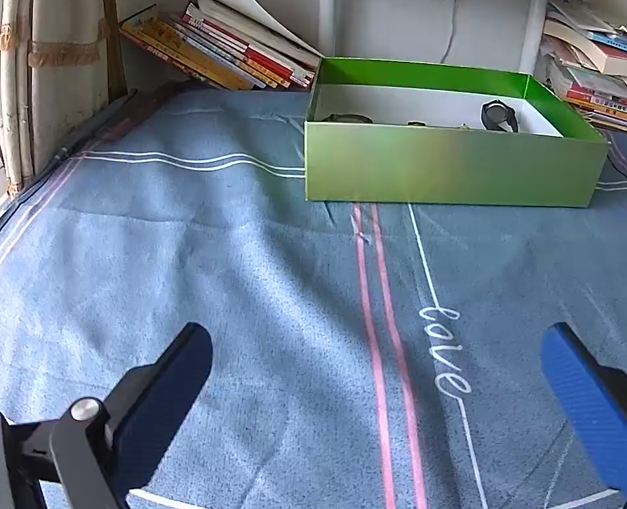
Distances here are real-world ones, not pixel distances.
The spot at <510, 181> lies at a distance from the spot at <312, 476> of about 11 inches.
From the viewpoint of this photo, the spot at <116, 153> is 16 inches away.
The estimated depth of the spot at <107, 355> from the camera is 9 inches.
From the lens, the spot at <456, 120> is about 18 inches away.
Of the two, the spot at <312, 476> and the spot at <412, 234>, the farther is the spot at <412, 234>.
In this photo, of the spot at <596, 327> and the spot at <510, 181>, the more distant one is the spot at <510, 181>.
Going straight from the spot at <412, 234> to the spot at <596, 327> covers 6 inches.
